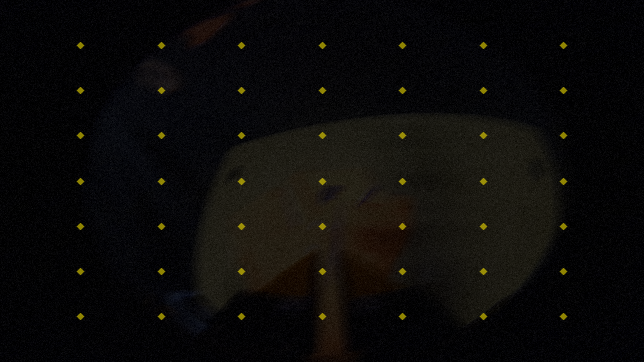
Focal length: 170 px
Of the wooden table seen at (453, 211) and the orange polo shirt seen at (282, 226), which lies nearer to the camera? The wooden table, it seems.
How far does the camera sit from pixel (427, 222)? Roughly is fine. Estimated at 192 millimeters.
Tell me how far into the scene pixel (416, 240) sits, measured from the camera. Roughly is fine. It's about 190 millimeters away.
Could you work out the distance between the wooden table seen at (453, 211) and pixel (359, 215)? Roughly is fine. Estimated: 146 millimeters.
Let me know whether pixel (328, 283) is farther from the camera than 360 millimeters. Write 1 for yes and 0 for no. 0
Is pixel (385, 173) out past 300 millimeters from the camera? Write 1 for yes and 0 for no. 0
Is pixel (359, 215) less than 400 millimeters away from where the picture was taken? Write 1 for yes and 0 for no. 1
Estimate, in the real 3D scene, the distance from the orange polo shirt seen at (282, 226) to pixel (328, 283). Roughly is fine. About 146 millimeters apart.
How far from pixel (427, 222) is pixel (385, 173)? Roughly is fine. Straight line: 115 millimeters.
